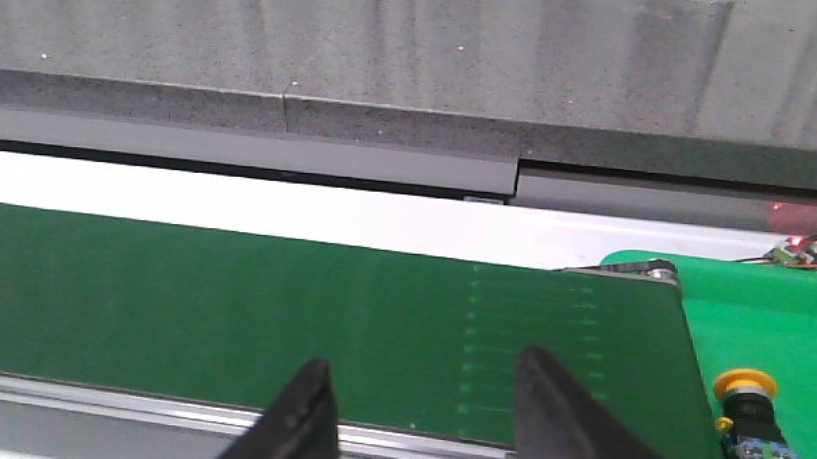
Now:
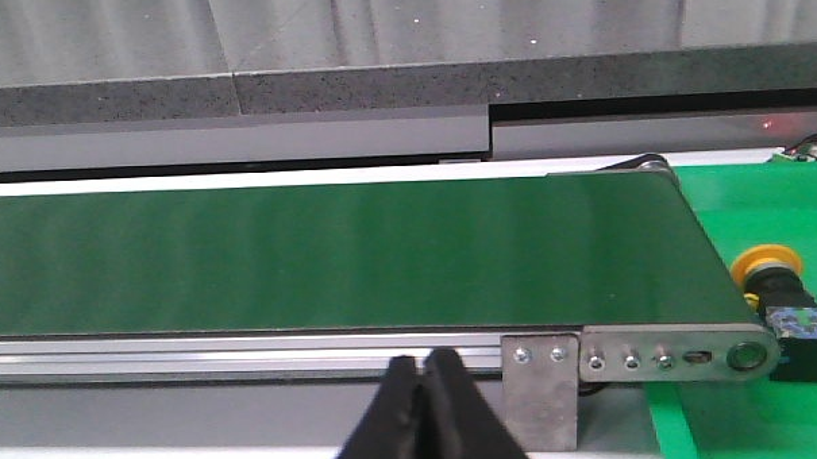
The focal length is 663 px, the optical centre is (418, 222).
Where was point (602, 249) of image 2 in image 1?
[604, 369]
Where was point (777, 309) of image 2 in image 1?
[746, 439]
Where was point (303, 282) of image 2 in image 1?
[338, 364]
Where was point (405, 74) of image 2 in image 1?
[445, 121]
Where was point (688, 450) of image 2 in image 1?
out of view
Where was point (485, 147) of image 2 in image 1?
[509, 191]
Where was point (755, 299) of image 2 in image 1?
[729, 422]
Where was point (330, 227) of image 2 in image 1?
[364, 300]
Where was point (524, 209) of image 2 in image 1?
[540, 308]
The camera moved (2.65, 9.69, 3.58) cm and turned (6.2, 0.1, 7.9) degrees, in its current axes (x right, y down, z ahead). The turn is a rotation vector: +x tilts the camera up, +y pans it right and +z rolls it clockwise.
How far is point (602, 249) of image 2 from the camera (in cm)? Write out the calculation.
In image 1: (604, 369)
Lens distortion: small
With the camera's turn undone = (604, 369) rotated by (-6.2, -0.1, -7.9) degrees = (632, 418)
Parallax in y = 418 - 249 = 169 px
Pixels from centre = 418 - 222 = 196 px
Depth = (focal length × move down - pixels from centre × move ahead) / parallax = (663 × 9.69 - 196 × 3.58) / 169 = (6424.47 - 701.68) / 169 = 5722.79 / 169 = 33.9 cm
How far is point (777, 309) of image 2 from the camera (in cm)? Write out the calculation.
In image 1: (746, 439)
Lens distortion: small
With the camera's turn undone = (746, 439) rotated by (-6.2, -0.1, -7.9) degrees = (790, 471)
Parallax in y = 471 - 309 = 162 px
Pixels from centre = 471 - 222 = 249 px
Depth = (focal length × move down - pixels from centre × move ahead) / parallax = (663 × 9.69 - 249 × 3.58) / 162 = (6424.47 - 891.42) / 162 = 5533.05 / 162 = 34.2 cm
